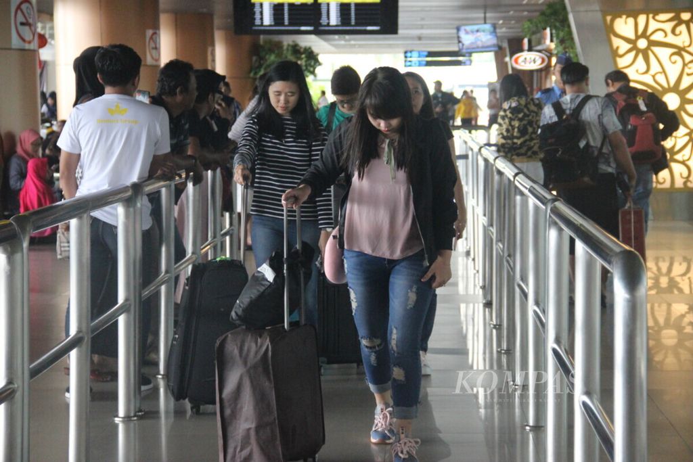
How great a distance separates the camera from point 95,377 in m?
4.70

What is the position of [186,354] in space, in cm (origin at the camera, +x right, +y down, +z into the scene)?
(-67, 52, 410)

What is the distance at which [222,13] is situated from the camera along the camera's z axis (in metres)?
21.2

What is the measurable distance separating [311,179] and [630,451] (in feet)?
6.16

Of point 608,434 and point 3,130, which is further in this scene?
point 3,130

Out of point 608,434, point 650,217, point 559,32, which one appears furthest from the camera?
point 559,32

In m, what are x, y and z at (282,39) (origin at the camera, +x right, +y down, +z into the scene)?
(-1.88, -5.64, 28.80)

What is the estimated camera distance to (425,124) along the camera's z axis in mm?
3381

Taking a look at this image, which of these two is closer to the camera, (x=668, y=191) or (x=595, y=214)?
(x=595, y=214)

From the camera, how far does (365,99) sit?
3275mm

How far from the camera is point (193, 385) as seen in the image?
4.09 metres

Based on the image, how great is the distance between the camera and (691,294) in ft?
22.6

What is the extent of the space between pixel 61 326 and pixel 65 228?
174 centimetres

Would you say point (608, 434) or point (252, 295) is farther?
point (252, 295)

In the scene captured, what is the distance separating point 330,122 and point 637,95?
3.99 metres

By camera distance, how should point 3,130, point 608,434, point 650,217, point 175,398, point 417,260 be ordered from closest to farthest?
point 608,434, point 417,260, point 175,398, point 3,130, point 650,217

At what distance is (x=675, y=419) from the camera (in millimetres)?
4066

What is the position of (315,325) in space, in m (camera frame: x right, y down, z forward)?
(-0.15, 0.45, 4.71)

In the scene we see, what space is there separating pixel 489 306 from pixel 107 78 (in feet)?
10.9

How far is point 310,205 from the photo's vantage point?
14.7 ft

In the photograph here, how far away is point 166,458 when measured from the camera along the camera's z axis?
3.64 metres

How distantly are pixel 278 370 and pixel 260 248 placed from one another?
1.31m

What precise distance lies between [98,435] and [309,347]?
116 centimetres
